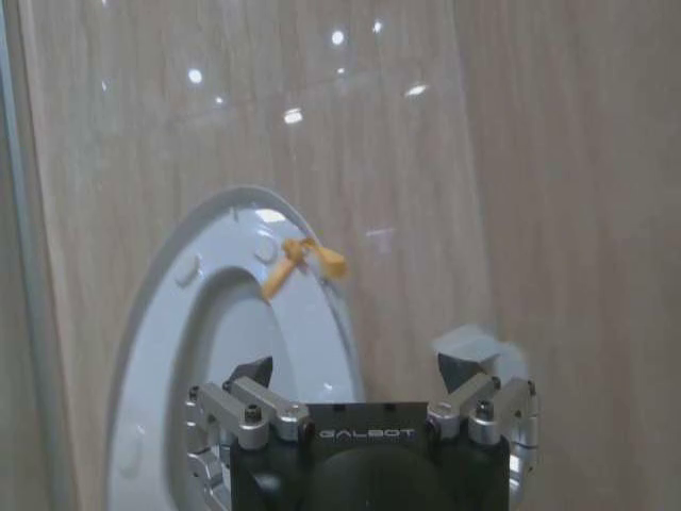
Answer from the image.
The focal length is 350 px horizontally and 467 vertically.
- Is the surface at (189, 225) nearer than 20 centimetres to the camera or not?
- no
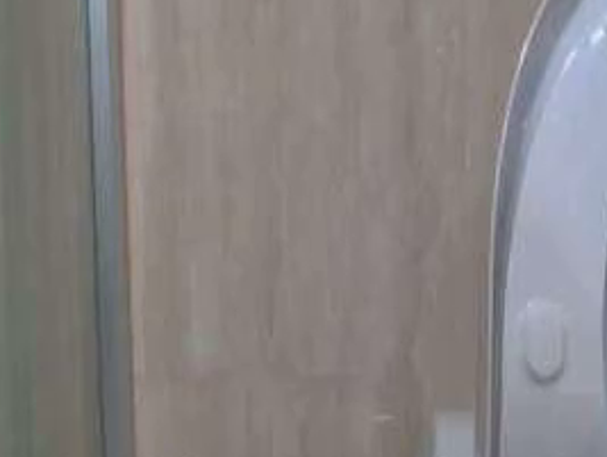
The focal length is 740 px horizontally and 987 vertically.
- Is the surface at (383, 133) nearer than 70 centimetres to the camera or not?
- no
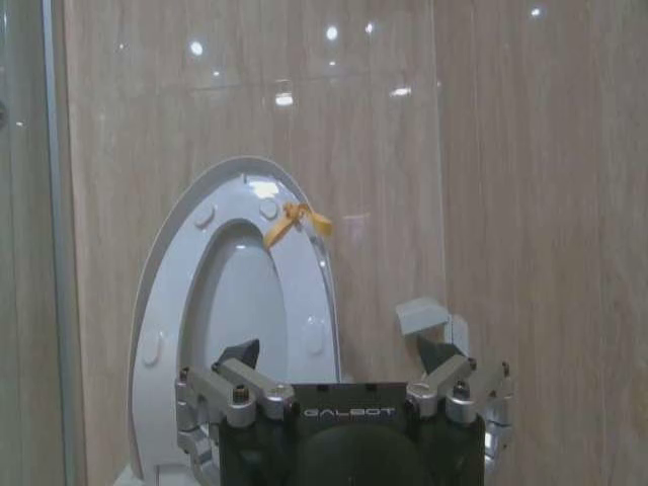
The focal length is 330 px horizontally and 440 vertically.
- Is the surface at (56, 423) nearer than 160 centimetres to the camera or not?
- yes
